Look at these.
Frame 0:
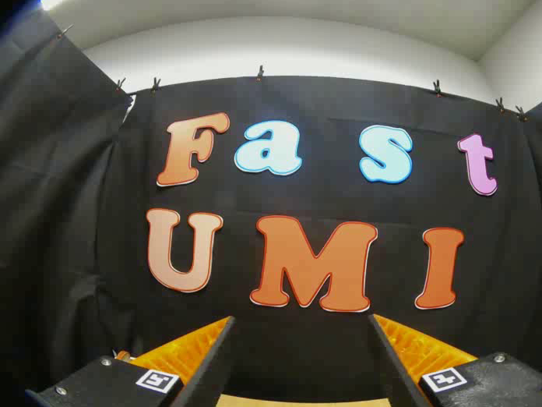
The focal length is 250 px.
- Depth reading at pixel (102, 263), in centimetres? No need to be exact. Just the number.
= 88
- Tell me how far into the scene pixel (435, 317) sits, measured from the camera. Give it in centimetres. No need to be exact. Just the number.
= 59
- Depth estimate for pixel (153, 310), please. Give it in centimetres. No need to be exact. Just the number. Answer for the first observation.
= 81
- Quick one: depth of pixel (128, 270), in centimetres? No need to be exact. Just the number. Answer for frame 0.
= 87
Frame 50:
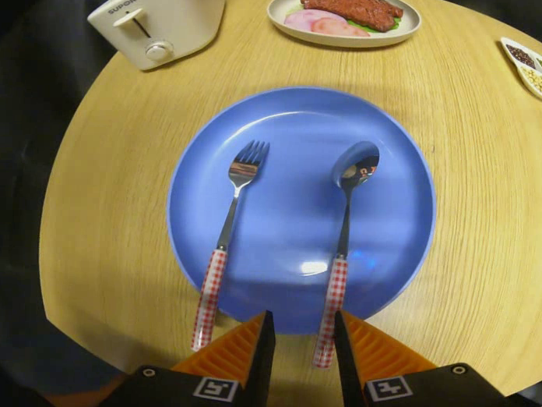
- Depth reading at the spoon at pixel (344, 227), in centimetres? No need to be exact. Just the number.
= 18
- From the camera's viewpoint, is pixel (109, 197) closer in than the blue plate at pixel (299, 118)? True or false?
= False.
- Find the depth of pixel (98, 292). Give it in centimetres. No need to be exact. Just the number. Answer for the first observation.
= 83
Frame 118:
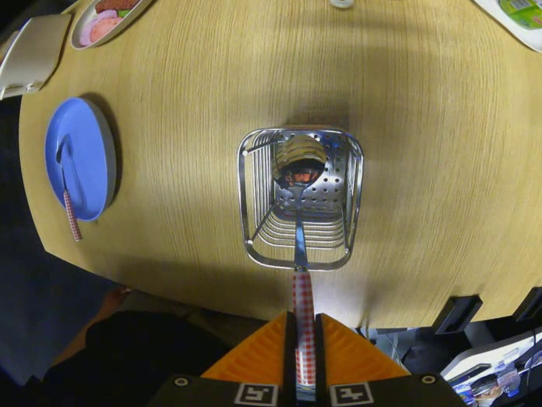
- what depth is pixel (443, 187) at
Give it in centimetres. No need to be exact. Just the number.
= 21
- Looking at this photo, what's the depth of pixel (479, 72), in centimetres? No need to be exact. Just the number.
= 15
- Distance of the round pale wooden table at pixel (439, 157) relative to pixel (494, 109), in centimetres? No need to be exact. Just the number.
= 9
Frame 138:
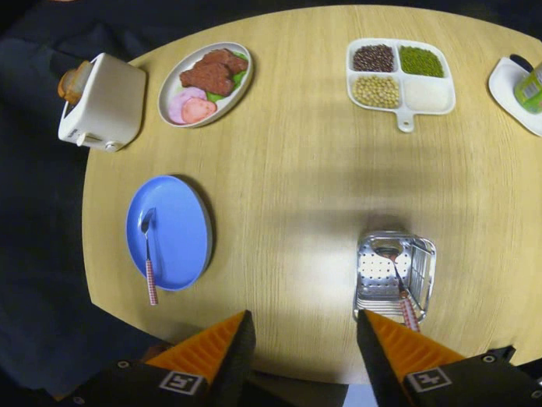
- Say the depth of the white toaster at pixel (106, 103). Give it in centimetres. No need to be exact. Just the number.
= 38
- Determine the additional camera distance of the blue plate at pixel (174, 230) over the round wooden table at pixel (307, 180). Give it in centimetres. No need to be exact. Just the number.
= 8
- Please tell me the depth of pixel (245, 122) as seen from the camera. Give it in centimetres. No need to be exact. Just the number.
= 39
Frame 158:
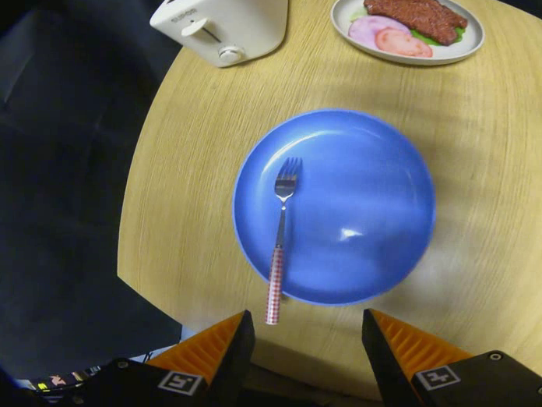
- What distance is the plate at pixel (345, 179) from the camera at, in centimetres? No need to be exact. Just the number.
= 25
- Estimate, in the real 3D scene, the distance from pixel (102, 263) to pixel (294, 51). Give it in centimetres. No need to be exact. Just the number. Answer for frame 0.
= 153
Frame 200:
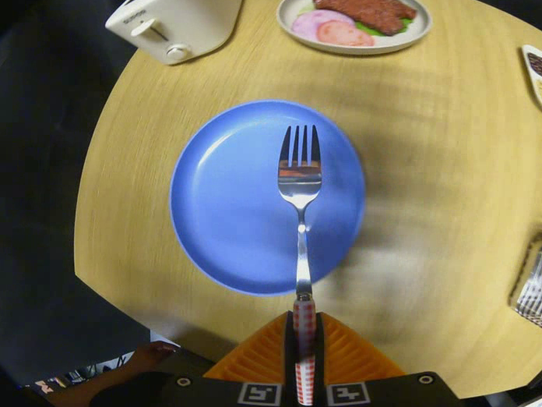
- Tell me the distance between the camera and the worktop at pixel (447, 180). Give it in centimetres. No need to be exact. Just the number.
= 21
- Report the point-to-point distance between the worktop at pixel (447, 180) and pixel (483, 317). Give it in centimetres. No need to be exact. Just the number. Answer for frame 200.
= 18
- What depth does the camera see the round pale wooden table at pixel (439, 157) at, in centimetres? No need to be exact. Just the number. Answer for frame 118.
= 20
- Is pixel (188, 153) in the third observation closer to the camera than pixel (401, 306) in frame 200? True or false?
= False.
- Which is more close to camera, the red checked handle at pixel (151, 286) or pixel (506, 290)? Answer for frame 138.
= pixel (506, 290)
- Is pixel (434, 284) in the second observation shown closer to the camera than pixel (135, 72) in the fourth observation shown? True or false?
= True.
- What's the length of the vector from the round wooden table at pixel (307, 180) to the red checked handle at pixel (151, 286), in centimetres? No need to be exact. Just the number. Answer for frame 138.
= 33
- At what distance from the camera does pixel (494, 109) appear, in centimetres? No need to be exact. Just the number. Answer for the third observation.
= 16
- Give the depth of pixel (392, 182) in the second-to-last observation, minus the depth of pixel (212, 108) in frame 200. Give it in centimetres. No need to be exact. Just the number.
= -8
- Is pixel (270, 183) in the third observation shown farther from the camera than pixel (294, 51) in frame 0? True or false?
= False.
